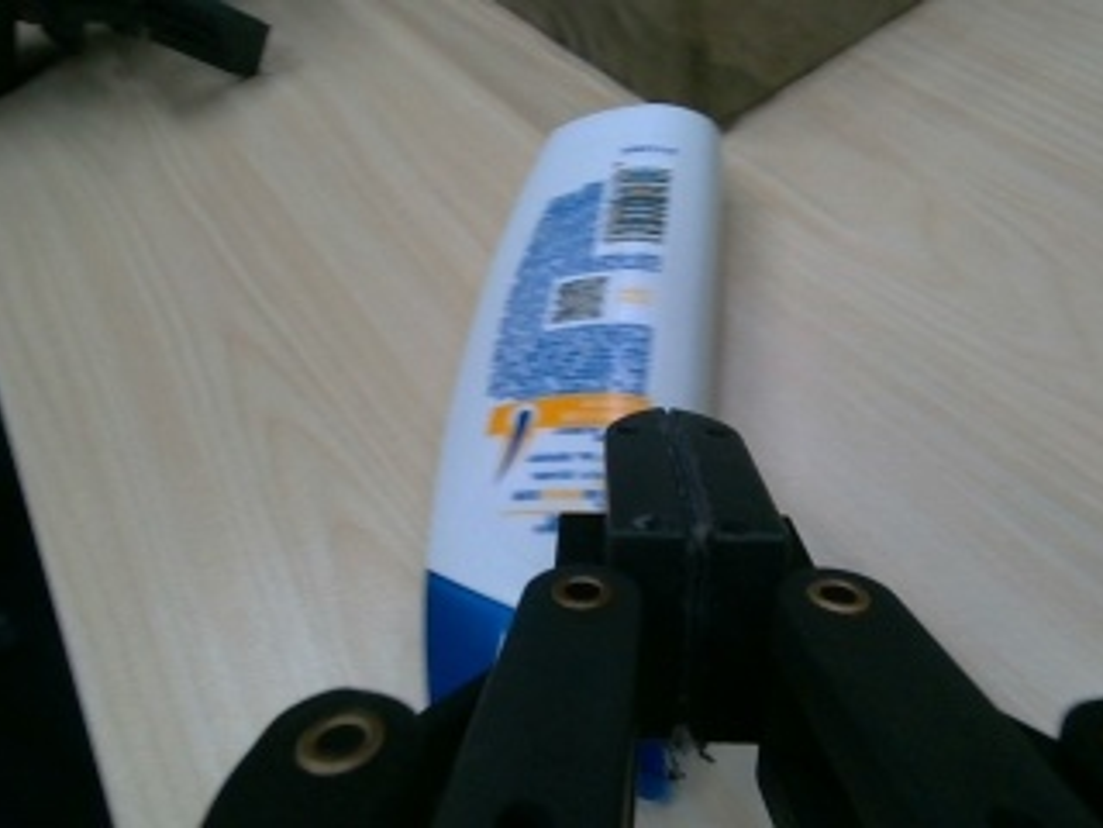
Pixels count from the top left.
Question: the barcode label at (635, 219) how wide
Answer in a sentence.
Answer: The breadth of the barcode label at (635, 219) is about 1.4 cm.

